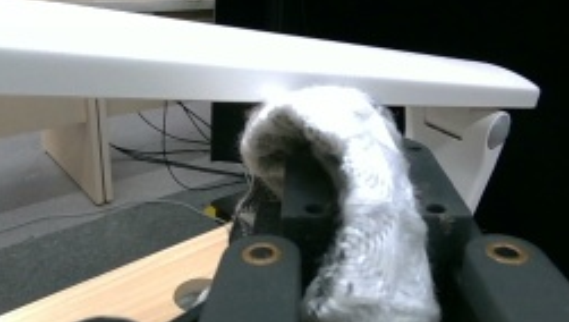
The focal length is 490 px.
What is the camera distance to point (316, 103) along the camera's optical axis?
0.296ft

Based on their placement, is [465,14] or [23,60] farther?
[465,14]

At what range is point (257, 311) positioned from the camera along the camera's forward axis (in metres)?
0.062

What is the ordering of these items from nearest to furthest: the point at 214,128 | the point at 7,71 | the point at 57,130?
1. the point at 7,71
2. the point at 214,128
3. the point at 57,130

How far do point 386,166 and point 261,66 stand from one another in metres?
0.032

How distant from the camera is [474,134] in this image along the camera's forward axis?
0.173 meters

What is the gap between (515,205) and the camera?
113.9 centimetres

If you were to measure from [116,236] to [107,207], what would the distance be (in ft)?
0.652

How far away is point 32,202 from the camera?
1814mm

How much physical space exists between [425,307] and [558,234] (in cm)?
118.6

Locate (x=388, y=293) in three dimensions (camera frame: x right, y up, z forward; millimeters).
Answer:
(15, -19, 70)

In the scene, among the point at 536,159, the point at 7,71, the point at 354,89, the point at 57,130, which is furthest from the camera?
the point at 57,130

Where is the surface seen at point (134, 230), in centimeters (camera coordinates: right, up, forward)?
(-50.0, -23.1, 169.7)

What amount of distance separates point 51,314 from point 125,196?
4.846 ft

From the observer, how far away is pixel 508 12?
104.5 cm

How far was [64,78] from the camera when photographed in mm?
79

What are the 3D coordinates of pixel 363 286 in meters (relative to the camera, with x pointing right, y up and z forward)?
(0.011, -0.018, 0.070)

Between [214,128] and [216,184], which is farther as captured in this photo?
[216,184]

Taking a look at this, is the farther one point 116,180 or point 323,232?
point 116,180

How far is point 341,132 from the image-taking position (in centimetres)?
8.7

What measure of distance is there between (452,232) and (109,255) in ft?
5.303

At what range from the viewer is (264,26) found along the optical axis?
1.527 meters

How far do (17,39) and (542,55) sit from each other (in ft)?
3.718
